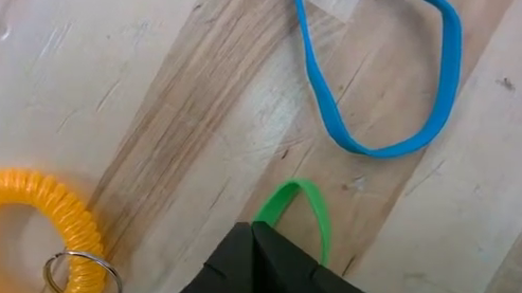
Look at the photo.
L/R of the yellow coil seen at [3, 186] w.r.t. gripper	Left
